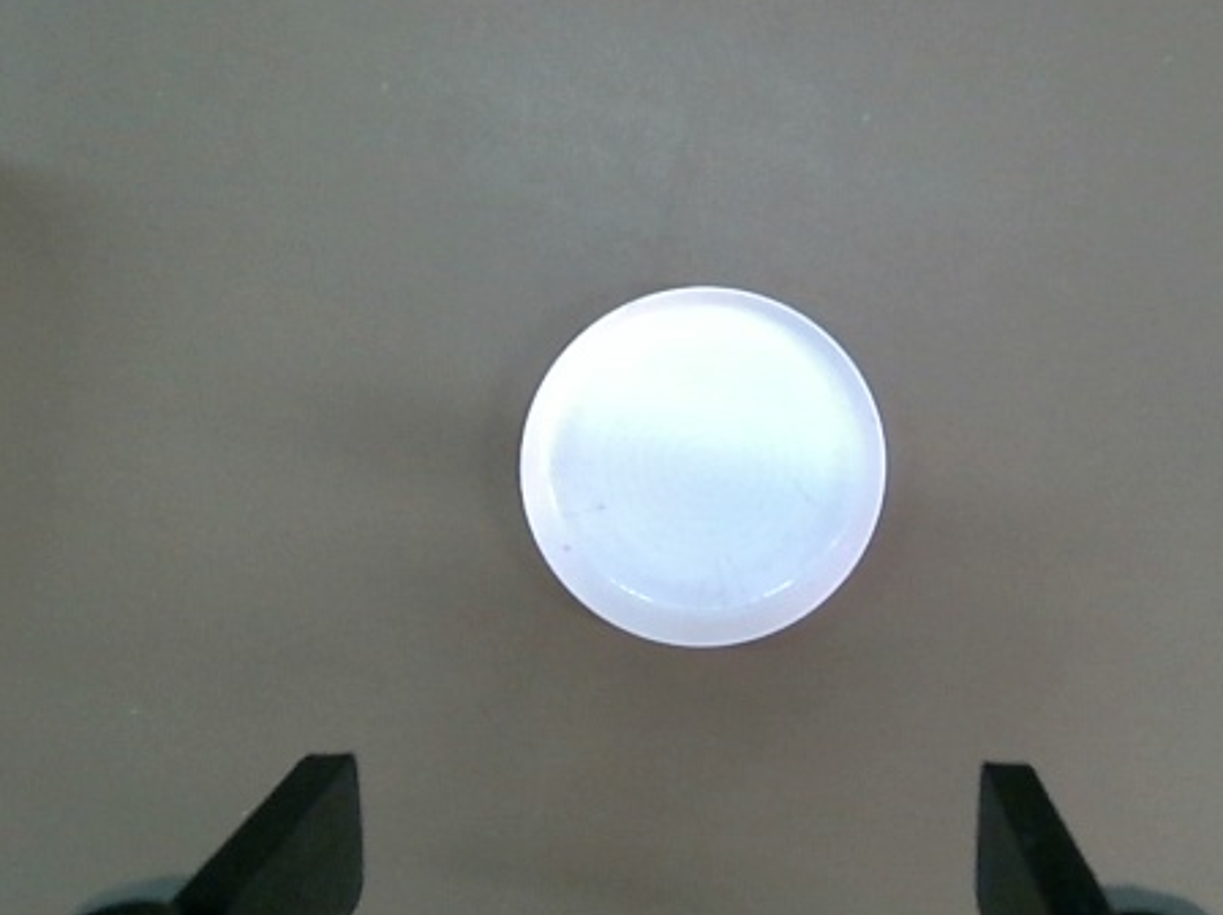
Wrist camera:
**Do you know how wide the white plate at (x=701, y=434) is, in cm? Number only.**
18.6

